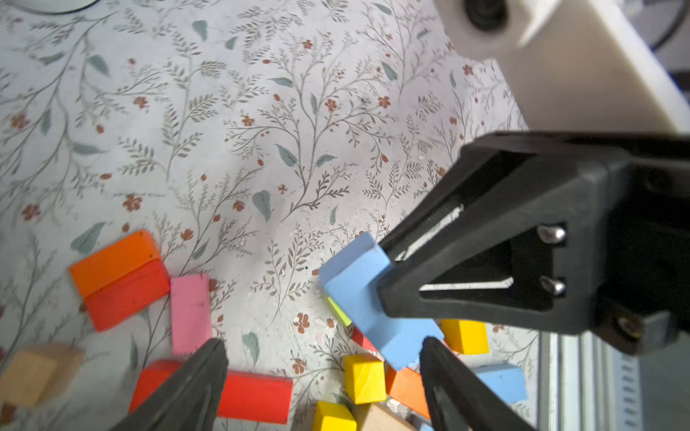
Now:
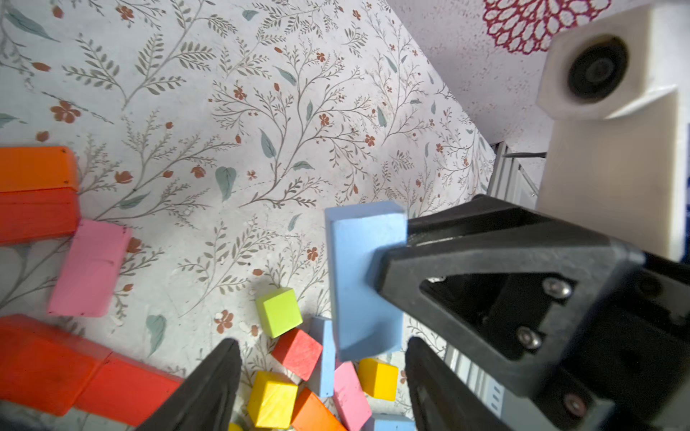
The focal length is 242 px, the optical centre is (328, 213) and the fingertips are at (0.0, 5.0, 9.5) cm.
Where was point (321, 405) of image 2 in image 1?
[412, 373]
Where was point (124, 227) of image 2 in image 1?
[201, 273]
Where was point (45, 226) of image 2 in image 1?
[150, 293]
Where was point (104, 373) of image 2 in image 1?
[226, 387]
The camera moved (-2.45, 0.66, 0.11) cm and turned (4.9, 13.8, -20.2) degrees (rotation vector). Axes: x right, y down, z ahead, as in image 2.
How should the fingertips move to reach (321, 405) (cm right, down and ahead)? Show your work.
Same point in image 1: (412, 373)
Lens distortion: small, but non-square pixels can throw off triangulation
Depth by eye ≈ 22.1 cm
Right of the camera ≈ -0.6 cm
Down from the camera ≈ 16.5 cm
From the fingertips = (right, down, depth) − fingertips = (-0.6, 16.5, 22.1) − (0.0, 5.0, 9.5) = (-0.6, 11.5, 12.6) cm
Is that point where the fingertips would close? no
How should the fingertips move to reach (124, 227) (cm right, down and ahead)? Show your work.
Same point in image 1: (201, 273)
Lens distortion: small, but non-square pixels can throw off triangulation
Depth by eye ≈ 17.6 cm
Right of the camera = (x − centre x) × depth / focal length = (124 − 328) × 17.6 / 242 = -14.8 cm
Down from the camera = (y − centre y) × depth / focal length = (227 − 213) × 17.6 / 242 = 1.0 cm
From the fingertips = (right, down, depth) − fingertips = (-14.8, 1.0, 17.6) − (0.0, 5.0, 9.5) = (-14.8, -4.0, 8.1) cm
Is that point where the fingertips would close? no
